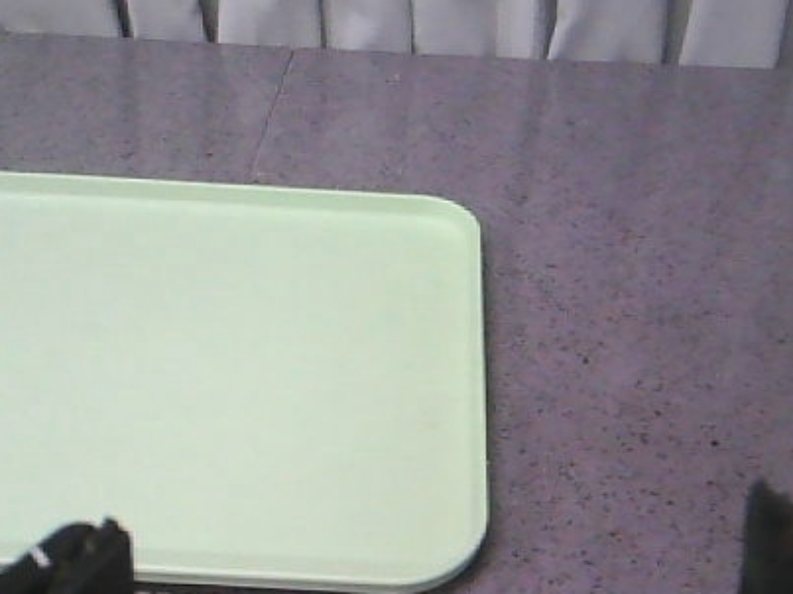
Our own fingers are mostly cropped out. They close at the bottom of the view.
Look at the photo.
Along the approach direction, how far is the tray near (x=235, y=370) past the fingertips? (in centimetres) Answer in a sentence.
Looking down the gripper's axis, the fingertips are behind the tray near (x=235, y=370) by 29.8 centimetres.
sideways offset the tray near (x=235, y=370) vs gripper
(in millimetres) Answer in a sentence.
For the fingers to line up with the tray near (x=235, y=370), the hand should shift 84 millimetres to the left.
